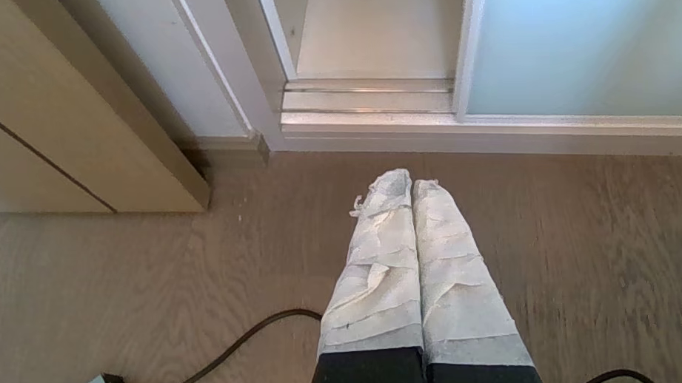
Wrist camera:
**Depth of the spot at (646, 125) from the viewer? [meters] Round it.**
0.73 meters

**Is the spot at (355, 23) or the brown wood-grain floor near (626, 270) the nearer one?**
the brown wood-grain floor near (626, 270)

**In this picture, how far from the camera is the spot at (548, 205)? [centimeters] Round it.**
76 centimeters

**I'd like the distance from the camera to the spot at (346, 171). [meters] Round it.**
0.83 meters

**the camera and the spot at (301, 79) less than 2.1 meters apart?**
yes

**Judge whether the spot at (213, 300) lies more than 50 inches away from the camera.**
no

